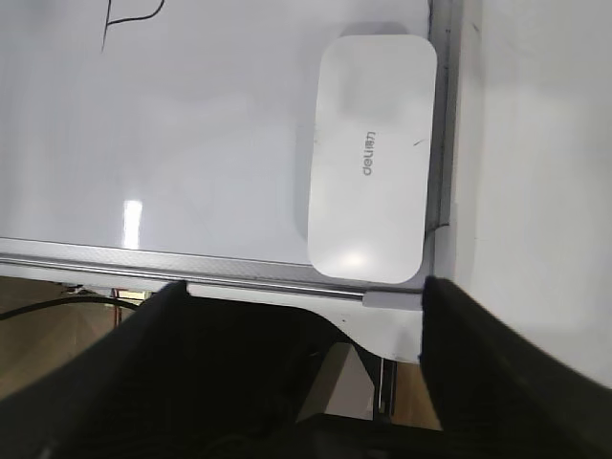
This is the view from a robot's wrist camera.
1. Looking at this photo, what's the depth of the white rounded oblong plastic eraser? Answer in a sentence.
By my estimate, the white rounded oblong plastic eraser is 25.0 centimetres from the camera.
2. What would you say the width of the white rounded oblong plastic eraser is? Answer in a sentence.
The real-world width of the white rounded oblong plastic eraser is close to 6.1 centimetres.
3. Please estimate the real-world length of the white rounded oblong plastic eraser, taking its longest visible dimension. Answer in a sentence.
Physically, the white rounded oblong plastic eraser is about 13.1 centimetres in length.
